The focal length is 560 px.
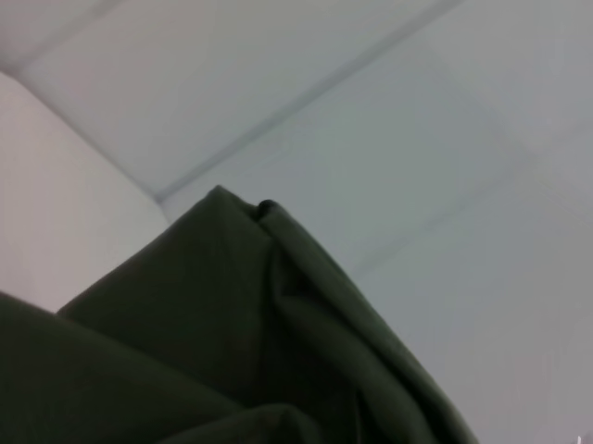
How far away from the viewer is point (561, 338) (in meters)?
0.740

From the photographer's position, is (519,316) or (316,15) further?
(316,15)

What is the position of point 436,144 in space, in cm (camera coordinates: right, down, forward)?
(23.9, -13.2, 92.2)

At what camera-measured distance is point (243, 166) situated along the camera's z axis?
1.057 meters

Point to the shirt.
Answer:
(232, 324)

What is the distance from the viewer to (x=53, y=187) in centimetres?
68.2

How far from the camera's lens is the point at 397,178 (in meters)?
0.924

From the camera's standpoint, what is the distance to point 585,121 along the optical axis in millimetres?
848

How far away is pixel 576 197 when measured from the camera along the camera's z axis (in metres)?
0.806

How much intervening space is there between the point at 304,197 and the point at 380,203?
13.7 cm

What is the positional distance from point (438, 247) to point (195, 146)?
50.3cm

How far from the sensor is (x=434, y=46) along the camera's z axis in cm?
100.5

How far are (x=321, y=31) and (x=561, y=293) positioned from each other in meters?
0.595

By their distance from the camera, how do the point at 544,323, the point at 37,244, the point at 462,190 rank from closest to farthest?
the point at 37,244 < the point at 544,323 < the point at 462,190

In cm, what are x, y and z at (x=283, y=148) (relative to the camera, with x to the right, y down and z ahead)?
(-1.1, -14.3, 103.7)

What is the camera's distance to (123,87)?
91.7 centimetres

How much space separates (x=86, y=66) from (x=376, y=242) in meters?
0.520
